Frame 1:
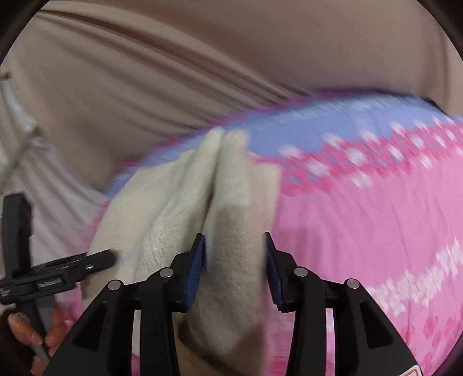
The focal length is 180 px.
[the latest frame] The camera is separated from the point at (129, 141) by 0.566 m.
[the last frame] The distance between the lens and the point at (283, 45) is 0.297 m.
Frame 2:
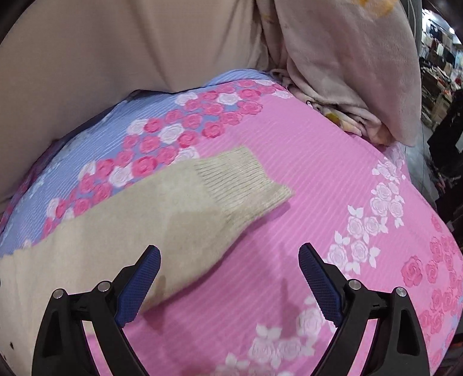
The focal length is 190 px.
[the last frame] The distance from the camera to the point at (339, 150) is 0.211 m.
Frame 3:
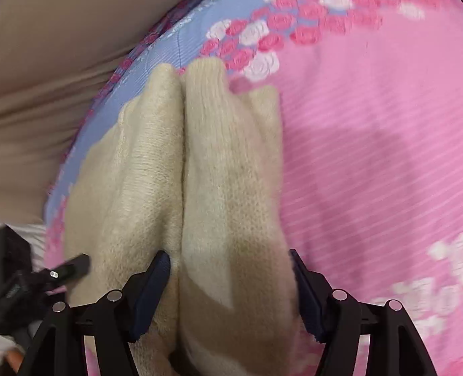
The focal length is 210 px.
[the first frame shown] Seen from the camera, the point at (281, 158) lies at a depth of 0.353 m.
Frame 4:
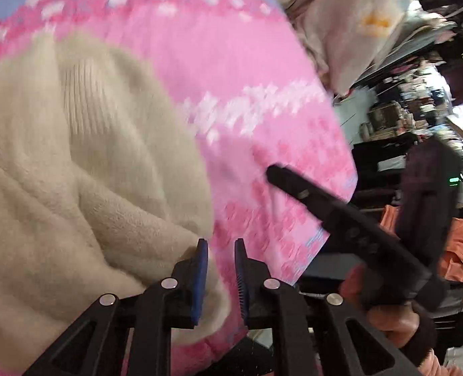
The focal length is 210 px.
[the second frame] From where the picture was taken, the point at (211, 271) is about 0.148 m away.
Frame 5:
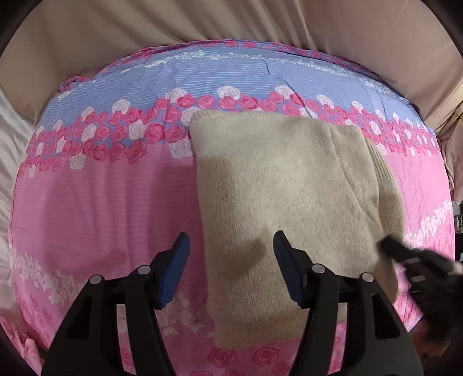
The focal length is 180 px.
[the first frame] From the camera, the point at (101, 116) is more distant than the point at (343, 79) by 0.084 m.
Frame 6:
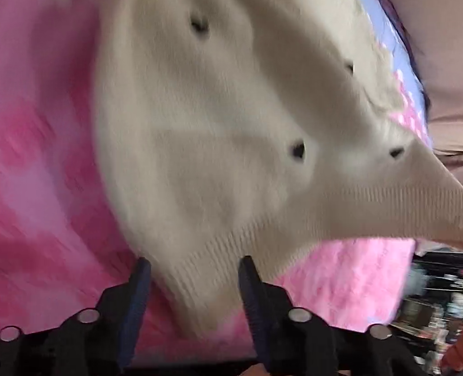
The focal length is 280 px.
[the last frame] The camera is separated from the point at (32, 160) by 0.121 m.
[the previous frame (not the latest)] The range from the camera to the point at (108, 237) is 0.181 m.
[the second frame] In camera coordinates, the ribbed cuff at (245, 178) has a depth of 0.184 m.
